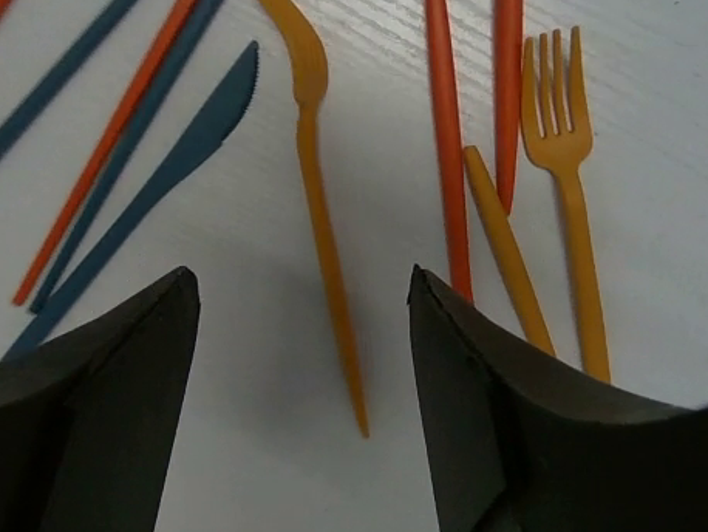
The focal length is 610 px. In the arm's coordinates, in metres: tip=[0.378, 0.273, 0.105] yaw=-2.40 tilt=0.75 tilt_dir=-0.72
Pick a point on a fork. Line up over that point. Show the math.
Fork: pixel (555, 130)
Going straight down, the gripper lands at: (332, 231)
Error right in the picture ≈ 0.079 m
Error up in the picture ≈ 0.039 m
Picture right, in the arm's axes = (cos(yaw), sin(yaw)) = (cos(-2.40), sin(-2.40)) = (-0.737, -0.675)
Picture up, in the arm's axes = (-sin(yaw), cos(yaw)) = (0.675, -0.737)
Move = error right × picture right + error up × picture up = 0.079 × (-0.737, -0.675) + 0.039 × (0.675, -0.737) = (-0.032, -0.082) m
Target = tip + move = (0.378, 0.273) + (-0.032, -0.082) = (0.346, 0.191) m
Length of the move = √((-0.032)² + (-0.082)²) = 0.088 m
Lined up to begin with (within 0.02 m)? 0.088 ≥ 0.02, so no
